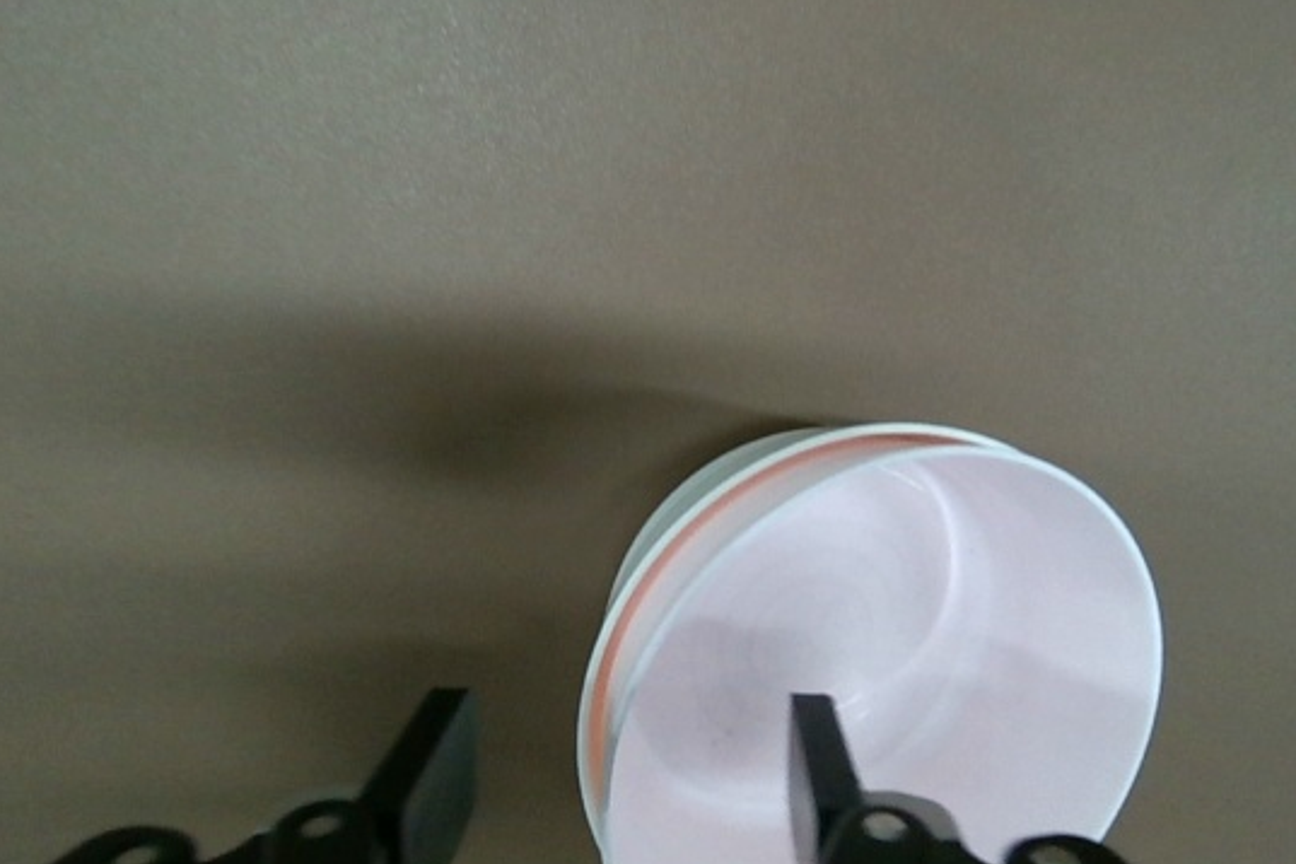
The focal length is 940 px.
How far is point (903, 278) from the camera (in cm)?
21.9
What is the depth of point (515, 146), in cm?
19.4
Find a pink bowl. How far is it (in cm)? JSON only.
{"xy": [896, 664], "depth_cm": 22.5}
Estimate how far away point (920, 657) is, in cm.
22.5
